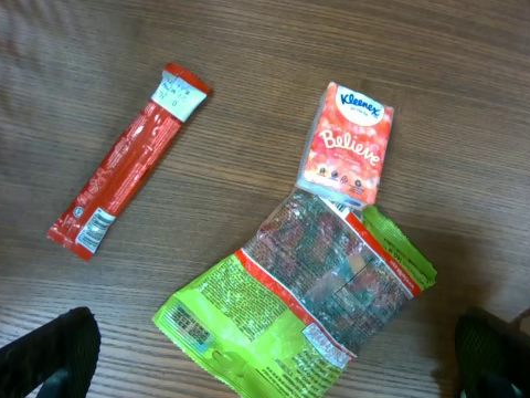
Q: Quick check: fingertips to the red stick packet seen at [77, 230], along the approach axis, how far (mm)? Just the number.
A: 145
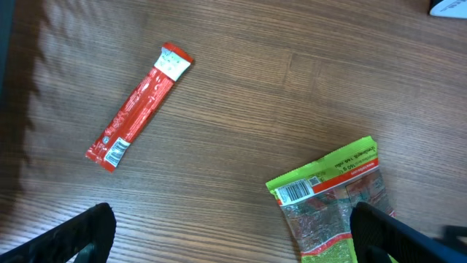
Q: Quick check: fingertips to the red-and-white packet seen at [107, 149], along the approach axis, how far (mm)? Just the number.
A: 147
